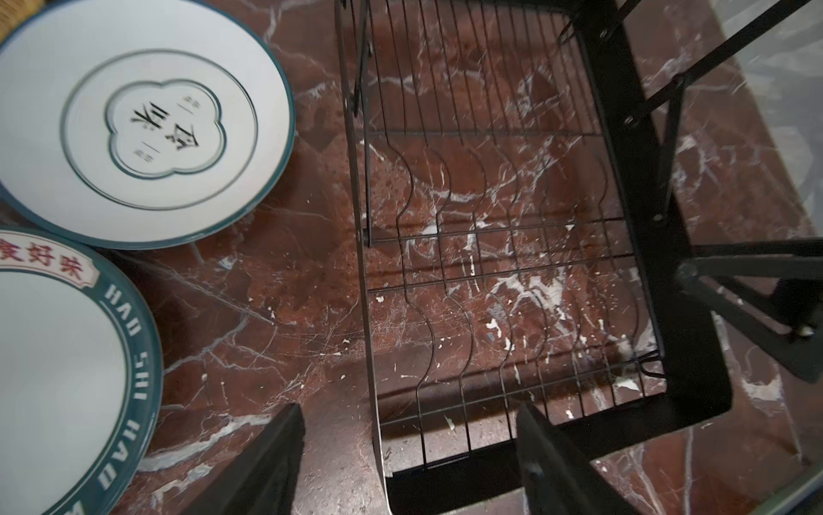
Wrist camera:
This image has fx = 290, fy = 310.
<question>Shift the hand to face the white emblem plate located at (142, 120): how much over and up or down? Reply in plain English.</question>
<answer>About 8.5 inches left and 2.9 inches up.</answer>
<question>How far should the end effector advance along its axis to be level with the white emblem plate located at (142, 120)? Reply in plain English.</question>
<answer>About 7.5 inches along the axis.</answer>
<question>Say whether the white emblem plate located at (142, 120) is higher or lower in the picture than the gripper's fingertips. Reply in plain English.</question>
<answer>The white emblem plate located at (142, 120) is higher in the picture.</answer>
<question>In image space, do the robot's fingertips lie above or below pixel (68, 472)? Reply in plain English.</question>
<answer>The robot's fingertips appear above pixel (68, 472) in the picture.</answer>
